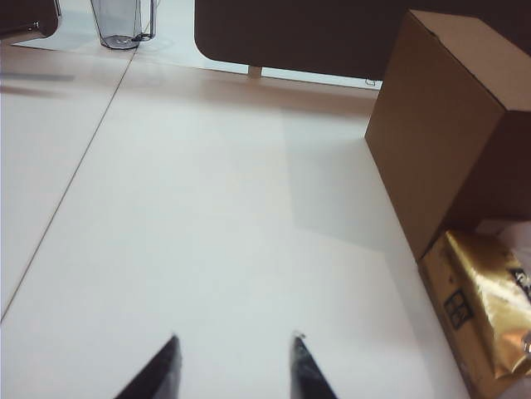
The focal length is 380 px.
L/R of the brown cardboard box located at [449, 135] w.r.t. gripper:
right
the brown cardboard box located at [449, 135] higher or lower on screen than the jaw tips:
higher
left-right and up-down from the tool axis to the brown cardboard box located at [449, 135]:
right 16.5 cm, down 3.4 cm
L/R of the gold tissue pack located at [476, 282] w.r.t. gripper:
right
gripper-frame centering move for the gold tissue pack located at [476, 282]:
right 16.9 cm, down 12.2 cm
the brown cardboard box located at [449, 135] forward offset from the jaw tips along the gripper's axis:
26.1 cm
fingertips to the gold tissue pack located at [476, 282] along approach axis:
16.7 cm
